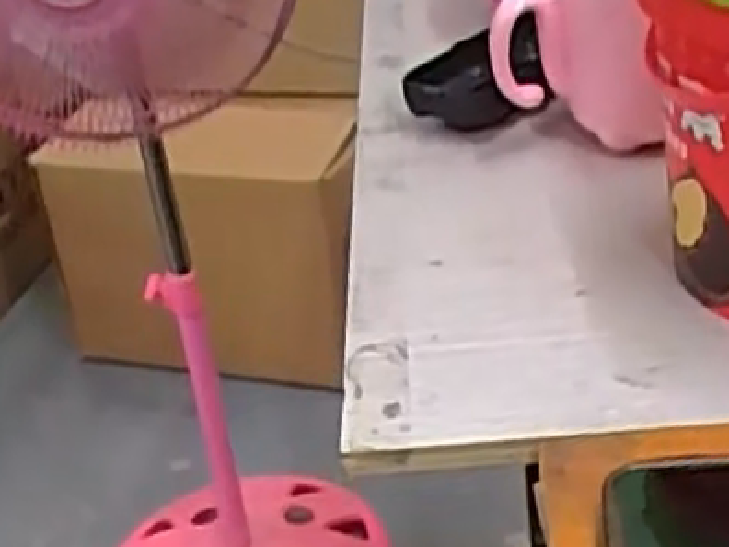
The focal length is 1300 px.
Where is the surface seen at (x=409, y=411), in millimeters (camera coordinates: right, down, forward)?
(16, 47, 445)

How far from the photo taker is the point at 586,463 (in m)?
0.404

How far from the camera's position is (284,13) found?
106.6 cm

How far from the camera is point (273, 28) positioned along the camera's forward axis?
1.096 metres

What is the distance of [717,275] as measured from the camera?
1.506 ft

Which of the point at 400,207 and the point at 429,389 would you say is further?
the point at 400,207

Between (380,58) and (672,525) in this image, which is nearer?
(672,525)

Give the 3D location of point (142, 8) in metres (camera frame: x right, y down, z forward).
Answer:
(-0.170, -0.204, 1.009)

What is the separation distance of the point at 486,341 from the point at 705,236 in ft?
0.289

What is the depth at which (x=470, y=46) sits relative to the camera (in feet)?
2.150

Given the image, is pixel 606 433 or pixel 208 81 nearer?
pixel 606 433

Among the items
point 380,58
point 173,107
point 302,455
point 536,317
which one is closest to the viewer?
point 536,317

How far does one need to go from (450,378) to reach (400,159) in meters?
0.170

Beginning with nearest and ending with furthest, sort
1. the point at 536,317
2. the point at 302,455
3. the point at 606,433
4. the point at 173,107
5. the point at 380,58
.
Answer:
the point at 606,433 < the point at 536,317 < the point at 380,58 < the point at 173,107 < the point at 302,455

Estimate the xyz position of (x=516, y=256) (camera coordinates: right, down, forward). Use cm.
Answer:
(6.1, -0.7, 51.9)

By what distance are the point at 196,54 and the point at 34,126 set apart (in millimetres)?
152

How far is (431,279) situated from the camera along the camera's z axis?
0.515 m

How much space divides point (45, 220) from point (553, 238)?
54.05 inches

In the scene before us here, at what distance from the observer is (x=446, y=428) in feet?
1.447

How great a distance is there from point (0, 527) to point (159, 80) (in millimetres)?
804

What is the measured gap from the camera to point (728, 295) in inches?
18.11

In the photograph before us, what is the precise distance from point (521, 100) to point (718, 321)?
0.176 metres

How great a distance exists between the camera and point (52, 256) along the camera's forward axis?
6.024 ft
